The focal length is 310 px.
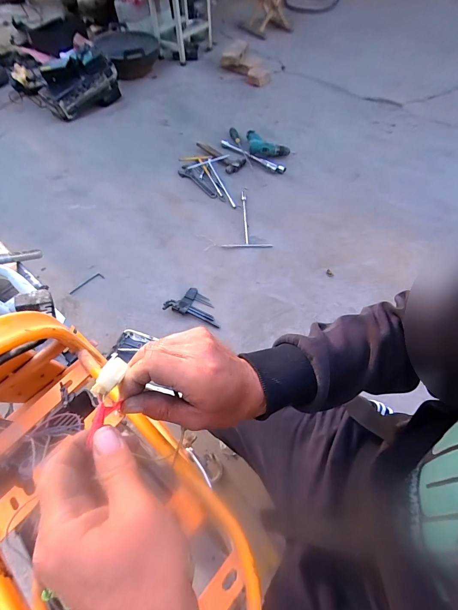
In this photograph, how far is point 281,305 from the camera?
3.212ft

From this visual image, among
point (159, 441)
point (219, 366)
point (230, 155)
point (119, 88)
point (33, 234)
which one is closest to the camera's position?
point (219, 366)

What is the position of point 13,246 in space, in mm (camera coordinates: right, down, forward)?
(-754, -205, 1103)

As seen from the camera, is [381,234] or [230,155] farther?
[230,155]

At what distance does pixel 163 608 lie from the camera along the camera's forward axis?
16.5 cm

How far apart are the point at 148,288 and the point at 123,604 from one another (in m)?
0.91

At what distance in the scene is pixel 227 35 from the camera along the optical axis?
206.3 centimetres

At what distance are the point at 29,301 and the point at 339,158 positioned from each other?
1410mm

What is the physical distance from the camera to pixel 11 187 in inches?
50.76

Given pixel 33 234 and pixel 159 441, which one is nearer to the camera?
pixel 159 441

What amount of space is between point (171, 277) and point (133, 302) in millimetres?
145

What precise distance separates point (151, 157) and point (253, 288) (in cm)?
78.6

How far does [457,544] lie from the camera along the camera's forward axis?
0.744ft

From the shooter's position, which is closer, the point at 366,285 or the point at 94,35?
the point at 366,285

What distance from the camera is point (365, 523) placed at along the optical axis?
0.36 m

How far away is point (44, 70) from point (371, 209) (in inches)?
63.52

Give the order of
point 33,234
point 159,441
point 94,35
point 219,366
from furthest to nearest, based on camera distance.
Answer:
point 94,35, point 33,234, point 159,441, point 219,366

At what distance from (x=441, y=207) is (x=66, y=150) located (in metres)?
1.60

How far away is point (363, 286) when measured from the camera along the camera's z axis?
1015 mm

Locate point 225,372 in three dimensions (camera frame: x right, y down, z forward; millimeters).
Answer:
(-3, 55, 255)

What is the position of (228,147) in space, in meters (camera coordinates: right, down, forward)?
(-0.001, -0.699, 1.396)

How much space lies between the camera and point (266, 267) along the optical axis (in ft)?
3.48

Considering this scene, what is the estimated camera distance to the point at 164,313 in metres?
0.96
